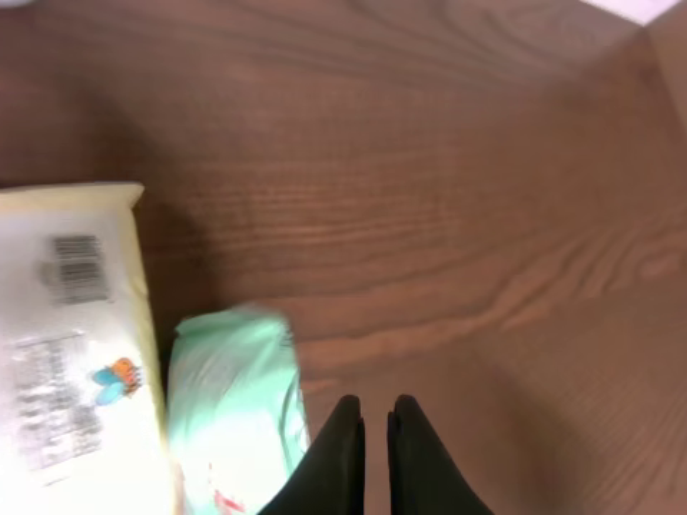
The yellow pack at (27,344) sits 158 mm from the camera.
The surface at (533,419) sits 322 mm from the camera.
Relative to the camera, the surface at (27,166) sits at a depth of 208 mm.
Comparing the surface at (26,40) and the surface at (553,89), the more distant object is the surface at (553,89).
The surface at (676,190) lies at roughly 575 mm from the camera.
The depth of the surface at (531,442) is 315 mm.
